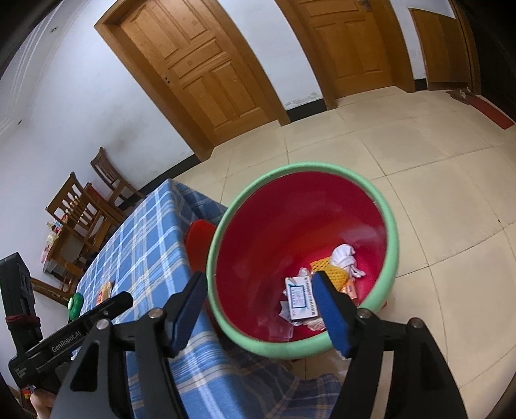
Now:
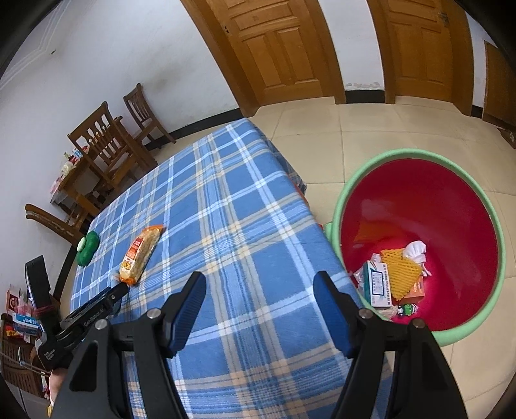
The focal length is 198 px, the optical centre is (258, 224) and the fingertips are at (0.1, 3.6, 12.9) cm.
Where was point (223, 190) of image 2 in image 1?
[144, 249]
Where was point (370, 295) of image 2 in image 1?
[290, 309]
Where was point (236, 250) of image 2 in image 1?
[145, 290]
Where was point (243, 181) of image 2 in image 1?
[154, 240]
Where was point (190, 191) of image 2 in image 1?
[129, 252]
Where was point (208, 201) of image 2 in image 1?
[136, 259]
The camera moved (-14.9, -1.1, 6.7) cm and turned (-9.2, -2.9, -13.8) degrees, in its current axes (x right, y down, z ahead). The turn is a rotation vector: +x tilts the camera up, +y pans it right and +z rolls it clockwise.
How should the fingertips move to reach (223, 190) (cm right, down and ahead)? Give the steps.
In image 1: (144, 249)
Lens distortion: too large to triangulate
Depth ≈ 27.0 cm
Right of the camera = (x − centre x) × depth ÷ focal length = (223 − 258) × 27.0 ÷ 198 = -4.8 cm
Down from the camera = (y − centre y) × depth ÷ focal length = (190 − 224) × 27.0 ÷ 198 = -4.6 cm
Offset = (right, down, depth) − fingertips = (-4.8, -4.6, 27.0) − (0.1, 3.6, 12.9) = (-4.9, -8.2, 14.1) cm
Between the fingers? no
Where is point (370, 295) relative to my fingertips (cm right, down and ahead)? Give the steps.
In image 1: (290, 309)
Lens distortion: too large to triangulate
Depth ≈ 28.5 cm
Right of the camera ≈ 19.2 cm
Down from the camera ≈ 12.2 cm
Offset = (right, down, depth) − fingertips = (19.2, 12.2, 28.5) − (0.1, 3.6, 12.9) = (19.1, 8.6, 15.6) cm
Between the fingers? no
